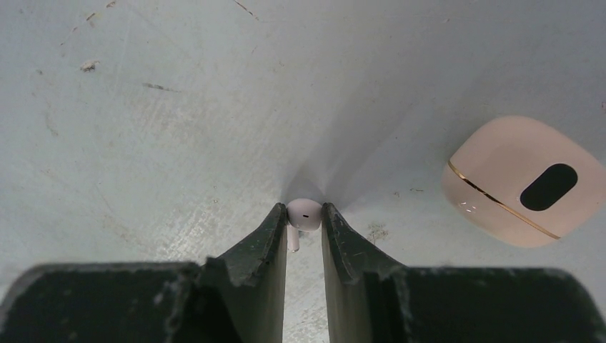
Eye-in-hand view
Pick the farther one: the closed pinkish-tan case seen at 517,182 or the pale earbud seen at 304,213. The pale earbud
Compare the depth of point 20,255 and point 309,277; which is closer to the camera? Point 309,277
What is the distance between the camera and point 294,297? 18 centimetres
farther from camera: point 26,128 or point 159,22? Point 26,128
